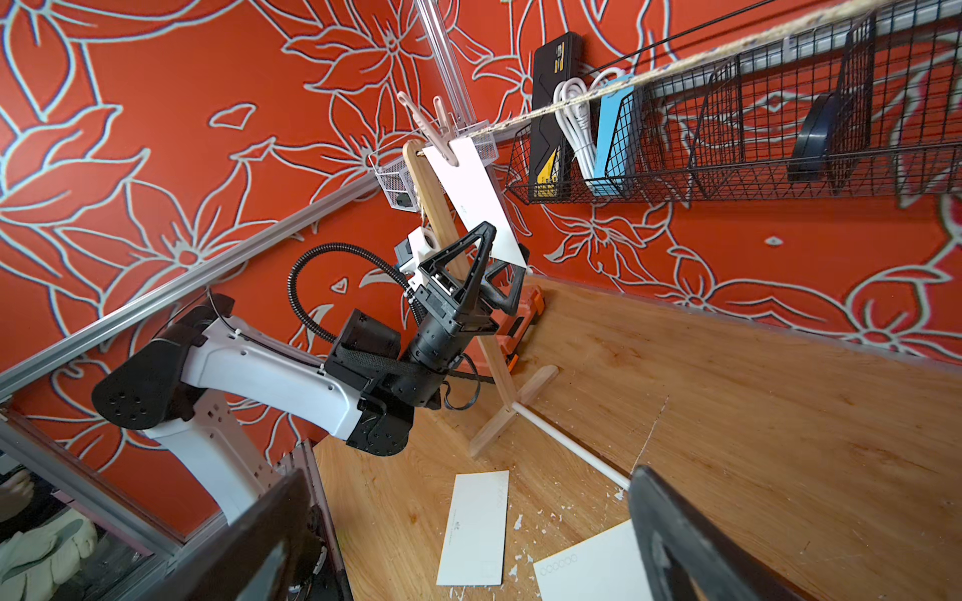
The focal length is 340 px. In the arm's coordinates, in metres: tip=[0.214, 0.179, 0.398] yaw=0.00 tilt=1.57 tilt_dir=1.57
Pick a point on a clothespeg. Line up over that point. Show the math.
Clothespeg: pixel (432, 134)
Going straight down, the gripper lands: below the image
Error right in the image ≈ -0.012 m
Error up in the image ≈ 0.288 m
Image right, in the arm's axes = (cos(yaw), sin(yaw)) = (cos(0.00), sin(0.00)) = (1.000, 0.000)
Image up, in the arm's axes = (-sin(yaw), cos(yaw)) = (0.000, 1.000)
Move = error right * image right + error up * image up = -0.012 * (1.000, 0.000) + 0.288 * (0.000, 1.000) = (-0.012, 0.288) m
Goal = tip + move = (0.214, 0.179) + (-0.012, 0.288) = (0.202, 0.467) m
Length of the move = sqrt((-0.012)^2 + 0.288^2) = 0.288 m
Lined up before moving (within 0.02 m)? 0.288 >= 0.02, so no
